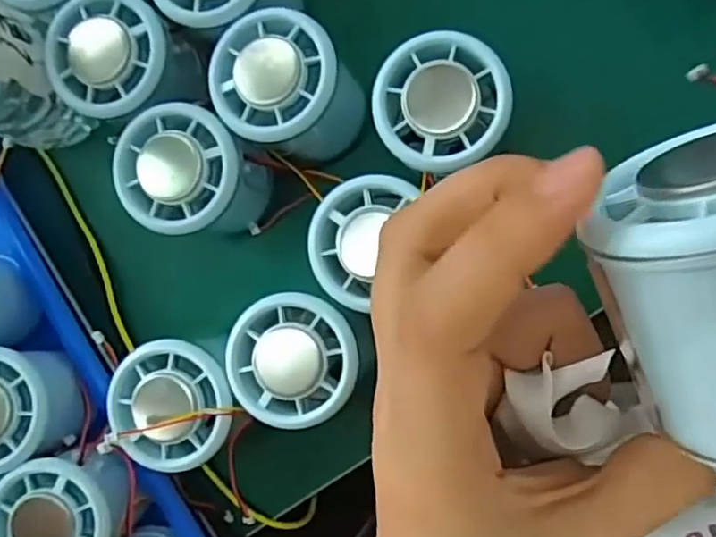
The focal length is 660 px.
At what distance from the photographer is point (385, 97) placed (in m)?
0.28

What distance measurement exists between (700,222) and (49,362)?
0.31 m

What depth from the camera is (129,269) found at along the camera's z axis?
363mm

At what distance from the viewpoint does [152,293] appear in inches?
14.02

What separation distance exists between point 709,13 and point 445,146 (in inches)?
6.37

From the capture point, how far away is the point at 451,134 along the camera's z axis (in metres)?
0.27

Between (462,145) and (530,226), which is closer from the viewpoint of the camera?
(530,226)

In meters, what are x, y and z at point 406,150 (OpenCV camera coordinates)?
(0.021, -0.049, 0.275)

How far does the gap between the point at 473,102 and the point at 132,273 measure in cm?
20.3

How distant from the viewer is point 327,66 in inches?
11.01

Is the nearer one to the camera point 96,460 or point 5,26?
point 5,26

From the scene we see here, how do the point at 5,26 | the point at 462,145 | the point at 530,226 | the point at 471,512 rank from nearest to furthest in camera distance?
the point at 530,226 < the point at 471,512 < the point at 462,145 < the point at 5,26

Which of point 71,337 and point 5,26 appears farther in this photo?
point 71,337

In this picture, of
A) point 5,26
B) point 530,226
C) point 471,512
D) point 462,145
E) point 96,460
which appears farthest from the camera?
point 96,460

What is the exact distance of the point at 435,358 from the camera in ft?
0.42

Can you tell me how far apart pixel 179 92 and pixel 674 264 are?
254 mm

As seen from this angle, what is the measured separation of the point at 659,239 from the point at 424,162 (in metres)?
0.16

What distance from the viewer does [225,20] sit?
0.967 feet

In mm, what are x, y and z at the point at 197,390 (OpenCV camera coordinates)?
(-69, 53, 297)

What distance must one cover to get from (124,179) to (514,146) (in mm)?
207

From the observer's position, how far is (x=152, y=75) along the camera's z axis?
30.4 cm

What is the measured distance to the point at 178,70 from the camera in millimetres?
312

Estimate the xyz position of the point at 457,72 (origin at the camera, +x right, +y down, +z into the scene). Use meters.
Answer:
(0.041, -0.080, 0.266)
